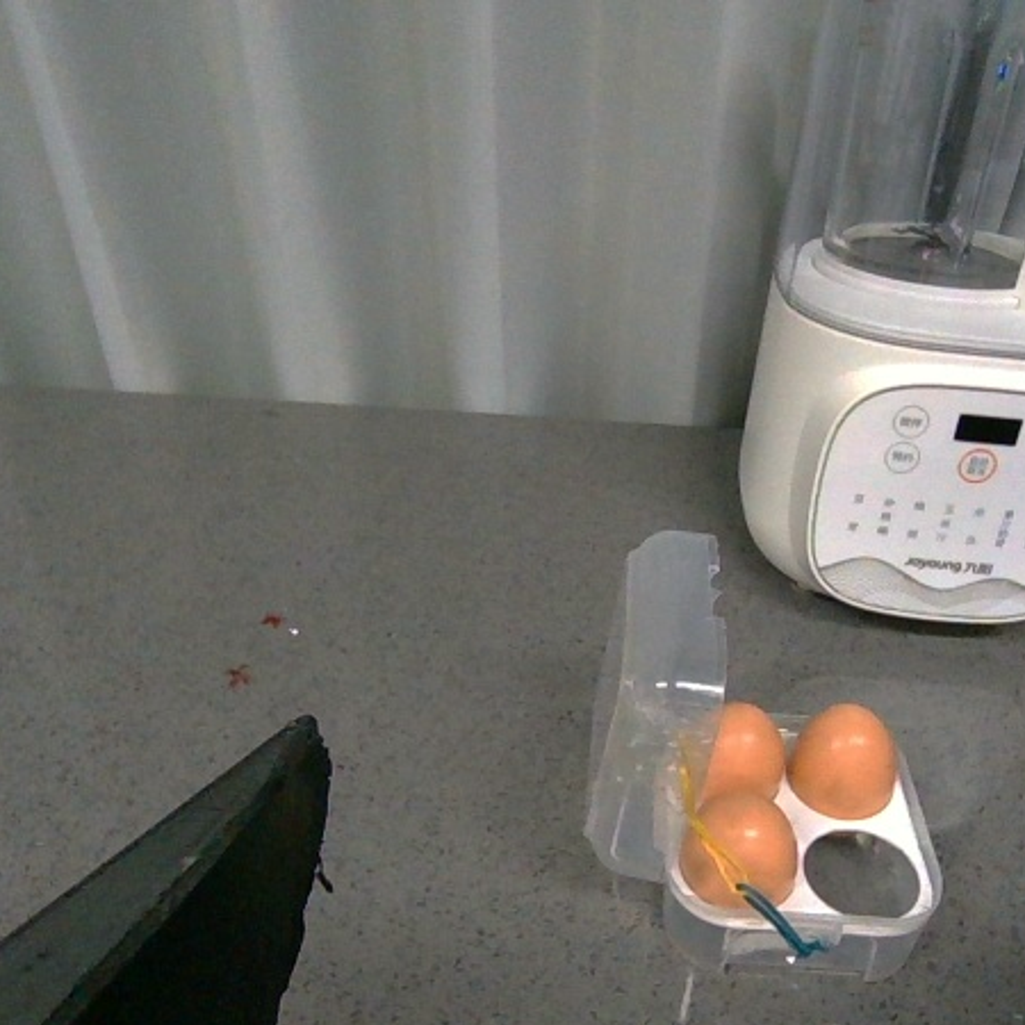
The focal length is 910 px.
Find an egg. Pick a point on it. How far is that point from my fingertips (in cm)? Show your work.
Where the fingertips would meet: at (695, 752), depth ≈ 10.2 cm
Egg: at (841, 764), depth ≈ 35.1 cm
Forward = object depth − fingertip depth = 35.1 − 10.2 = 24.9 cm
Right of the fingertips ≈ 7.8 cm
Down from the fingertips ≈ 5.7 cm
Straight-line distance = √(forward² + right² + down²) = √(24.9² + 7.8² + 5.7²) = 26.7 cm
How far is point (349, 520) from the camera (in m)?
0.594
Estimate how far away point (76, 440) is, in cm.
68.4
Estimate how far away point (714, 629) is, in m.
0.289
